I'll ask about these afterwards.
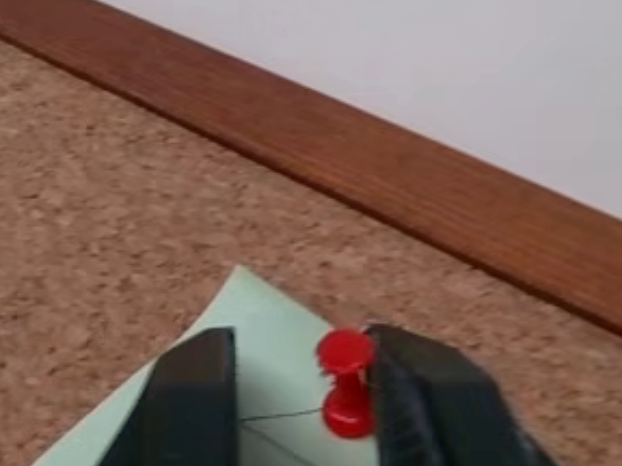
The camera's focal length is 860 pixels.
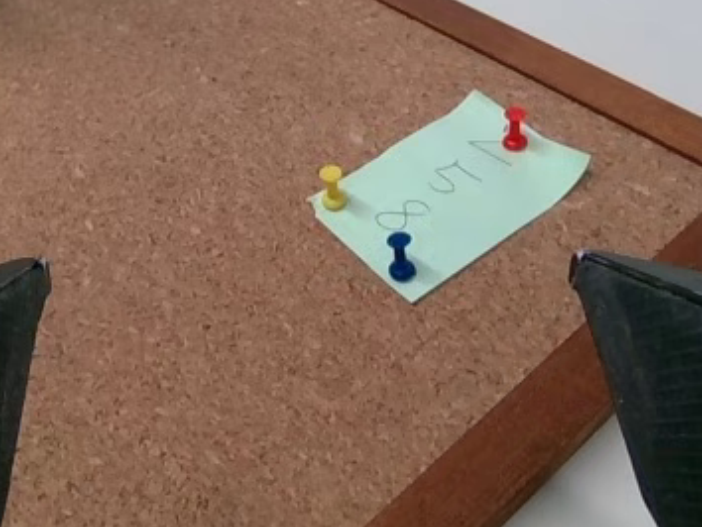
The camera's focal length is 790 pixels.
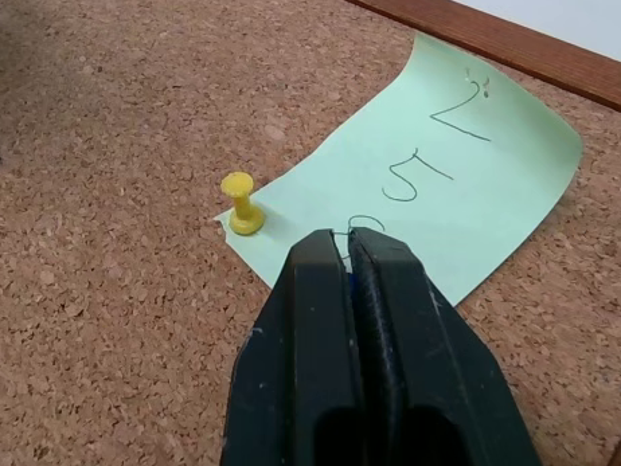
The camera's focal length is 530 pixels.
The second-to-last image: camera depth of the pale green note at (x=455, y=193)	24.6 cm
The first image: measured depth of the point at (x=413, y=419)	8.0 cm
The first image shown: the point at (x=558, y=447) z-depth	10.3 cm
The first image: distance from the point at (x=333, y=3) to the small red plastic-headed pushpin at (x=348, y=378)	11.1 cm
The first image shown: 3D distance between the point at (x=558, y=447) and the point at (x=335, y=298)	3.4 cm
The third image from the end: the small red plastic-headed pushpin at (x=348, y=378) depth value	9.6 cm
